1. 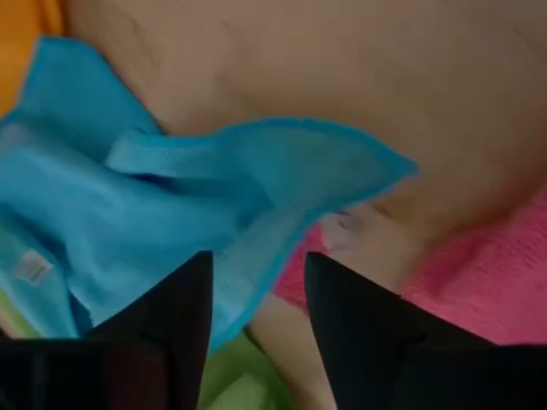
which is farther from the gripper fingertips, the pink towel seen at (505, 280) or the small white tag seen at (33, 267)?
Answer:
The small white tag.
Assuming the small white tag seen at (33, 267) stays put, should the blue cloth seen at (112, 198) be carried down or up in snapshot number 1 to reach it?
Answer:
Down.
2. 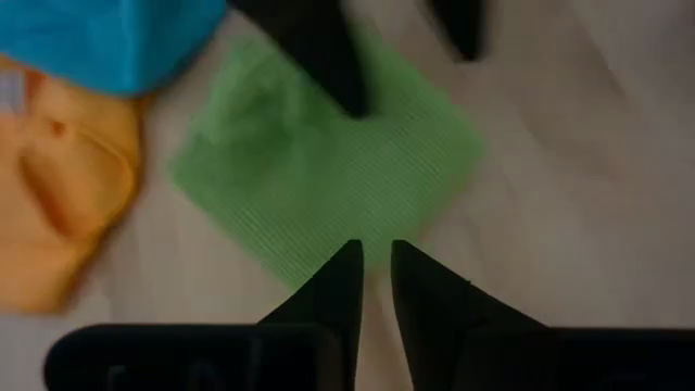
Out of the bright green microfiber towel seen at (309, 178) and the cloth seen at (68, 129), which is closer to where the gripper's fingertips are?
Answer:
The bright green microfiber towel.
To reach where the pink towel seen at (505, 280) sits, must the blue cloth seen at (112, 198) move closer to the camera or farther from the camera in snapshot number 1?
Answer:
Closer.
